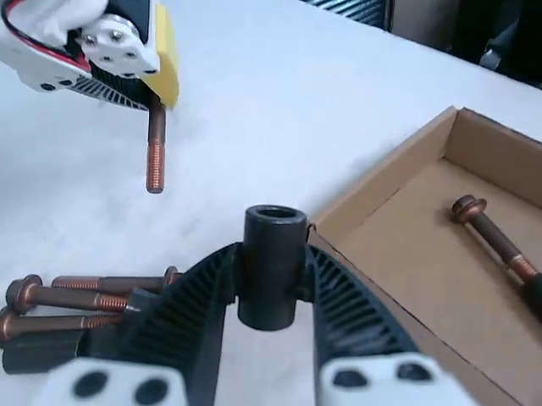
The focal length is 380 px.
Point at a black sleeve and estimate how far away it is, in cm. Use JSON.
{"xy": [273, 229], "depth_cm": 12.0}
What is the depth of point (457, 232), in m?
0.244
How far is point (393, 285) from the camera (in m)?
0.217
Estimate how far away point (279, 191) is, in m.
0.259
